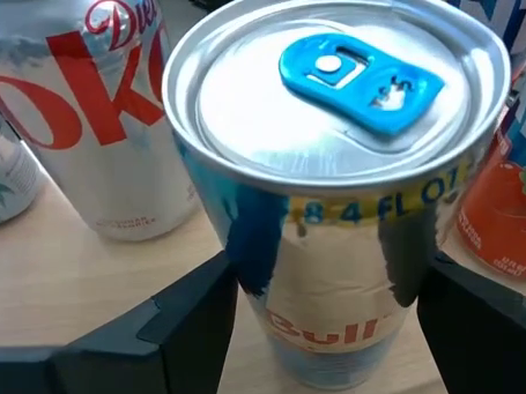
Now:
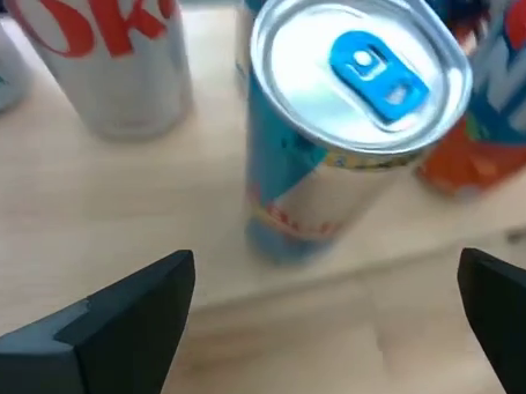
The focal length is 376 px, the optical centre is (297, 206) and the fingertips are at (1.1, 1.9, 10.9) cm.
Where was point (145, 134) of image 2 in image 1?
[152, 233]
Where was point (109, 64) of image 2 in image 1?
[101, 154]
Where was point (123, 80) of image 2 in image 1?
[119, 171]
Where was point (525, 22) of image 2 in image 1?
out of view
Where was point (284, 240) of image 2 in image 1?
[312, 361]
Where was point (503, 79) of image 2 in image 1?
out of view
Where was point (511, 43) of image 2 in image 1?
out of view
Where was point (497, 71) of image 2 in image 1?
out of view
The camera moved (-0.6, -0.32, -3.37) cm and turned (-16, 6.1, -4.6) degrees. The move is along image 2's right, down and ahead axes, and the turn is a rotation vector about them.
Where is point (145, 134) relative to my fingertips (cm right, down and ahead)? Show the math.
Match in image 1: (152, 233)
Lens distortion: small
Without the rotation = (152, 233) rotated by (16, -6.1, 4.6) degrees = (102, 111)
Disparity in x = 102 − 145 = -43 px
Pixels from centre = 102 − 297 = -195 px
Depth = (focal length × move right − pixels from centre × move ahead) / disparity = (376 × (-0.6) − (-195) × (-3.37)) / (-43) = (-225.6 − 657.15) / (-43) = -882.75 / (-43) = 20.5 cm
Right of the camera = (x − centre x) × depth / focal length = (145 − 297) × 20.5 / 376 = -8.3 cm
Down from the camera = (y − centre y) × depth / focal length = (134 − 206) × 20.5 / 376 = -3.9 cm
From the fingertips = (right, down, depth) − fingertips = (-8.3, -3.9, 20.5) − (1.1, 1.9, 10.9) = (-9.4, -5.8, 9.6) cm
Would the fingertips close on that exact spot? no
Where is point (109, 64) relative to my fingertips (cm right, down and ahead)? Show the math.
Match in image 1: (101, 154)
Lens distortion: small
Without the rotation = (101, 154) rotated by (16, -6.1, 4.6) degrees = (35, 11)
Disparity in x = 35 − 109 = -74 px
Pixels from centre = 35 − 297 = -262 px
Depth = (focal length × move right − pixels from centre × move ahead) / disparity = (376 × (-0.6) − (-262) × (-3.37)) / (-74) = (-225.6 − 882.94) / (-74) = -1108.54 / (-74) = 15.0 cm
Right of the camera = (x − centre x) × depth / focal length = (109 − 297) × 15.0 / 376 = -7.5 cm
Down from the camera = (y − centre y) × depth / focal length = (64 − 206) × 15.0 / 376 = -5.7 cm
From the fingertips = (right, down, depth) − fingertips = (-7.5, -5.7, 15.0) − (1.1, 1.9, 10.9) = (-8.6, -7.6, 4.1) cm
Would the fingertips close on that exact spot? no
